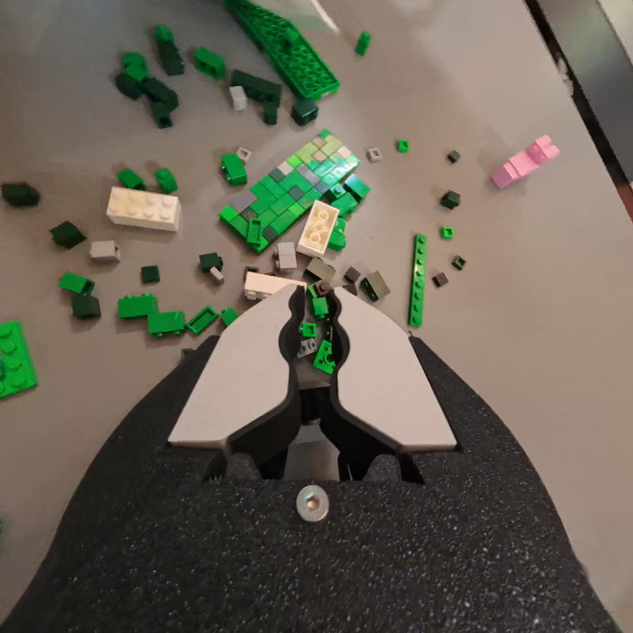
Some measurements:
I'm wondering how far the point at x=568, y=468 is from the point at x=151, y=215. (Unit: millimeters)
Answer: That's roughly 297mm.
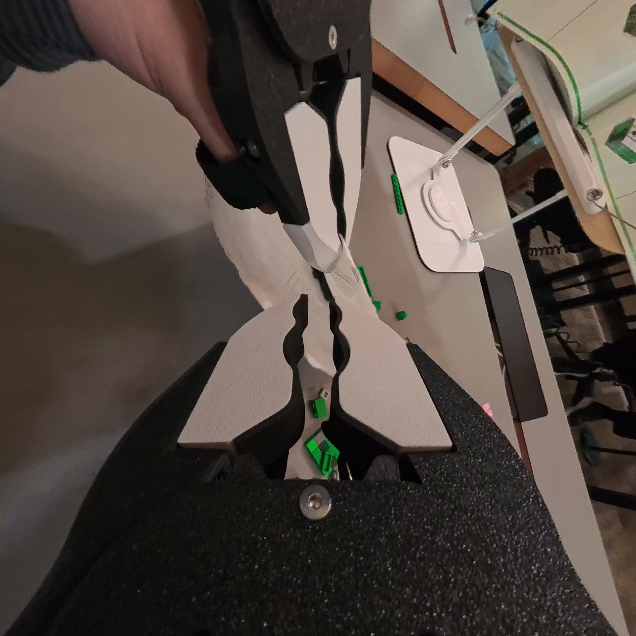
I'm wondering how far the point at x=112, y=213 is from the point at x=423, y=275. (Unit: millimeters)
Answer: That's roughly 347mm.
